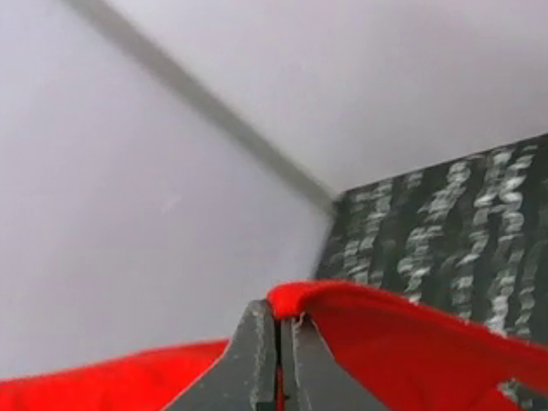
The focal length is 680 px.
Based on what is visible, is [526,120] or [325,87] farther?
[325,87]

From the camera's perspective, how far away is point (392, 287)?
3.320 ft

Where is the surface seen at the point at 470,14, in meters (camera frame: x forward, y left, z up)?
(0.842, -0.244, 0.235)

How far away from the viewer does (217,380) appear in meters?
0.099

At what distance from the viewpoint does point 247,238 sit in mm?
1166

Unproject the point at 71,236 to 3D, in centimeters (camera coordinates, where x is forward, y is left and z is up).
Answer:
(97.8, 29.0, -4.5)

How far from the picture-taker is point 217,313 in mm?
1102

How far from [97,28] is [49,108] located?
0.161 meters

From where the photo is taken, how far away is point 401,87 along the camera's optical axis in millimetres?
994

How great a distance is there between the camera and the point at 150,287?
103.7 centimetres

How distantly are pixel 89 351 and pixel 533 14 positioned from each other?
0.734 metres

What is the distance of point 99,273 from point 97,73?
307 mm

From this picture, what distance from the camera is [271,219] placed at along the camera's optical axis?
3.957ft

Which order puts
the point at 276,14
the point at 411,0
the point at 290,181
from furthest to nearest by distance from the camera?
the point at 290,181 > the point at 276,14 > the point at 411,0

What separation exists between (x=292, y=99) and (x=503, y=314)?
481mm

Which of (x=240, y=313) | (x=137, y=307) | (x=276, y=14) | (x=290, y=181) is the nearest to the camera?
(x=276, y=14)

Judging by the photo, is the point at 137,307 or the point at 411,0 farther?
the point at 137,307

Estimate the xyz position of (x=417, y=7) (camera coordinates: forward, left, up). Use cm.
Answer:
(86.2, -18.1, 24.9)

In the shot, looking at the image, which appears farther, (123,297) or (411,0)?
(123,297)

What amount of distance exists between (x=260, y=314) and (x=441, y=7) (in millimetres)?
790

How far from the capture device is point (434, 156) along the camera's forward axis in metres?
1.100

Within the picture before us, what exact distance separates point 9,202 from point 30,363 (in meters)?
0.221

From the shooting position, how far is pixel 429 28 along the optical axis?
34.74 inches
